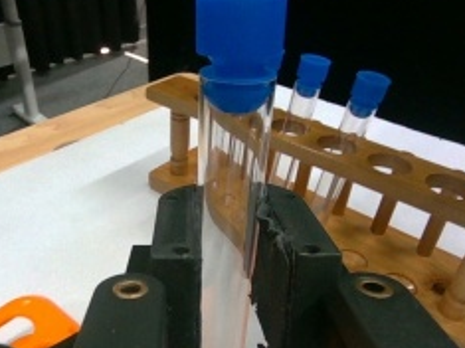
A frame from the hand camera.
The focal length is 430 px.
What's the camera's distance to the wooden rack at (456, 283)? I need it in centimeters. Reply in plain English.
About 22.3 cm from the camera.
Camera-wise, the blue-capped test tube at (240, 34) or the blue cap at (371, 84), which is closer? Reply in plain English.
It's the blue-capped test tube.
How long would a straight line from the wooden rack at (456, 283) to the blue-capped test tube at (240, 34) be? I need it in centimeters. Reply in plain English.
Approximately 22.1 cm.
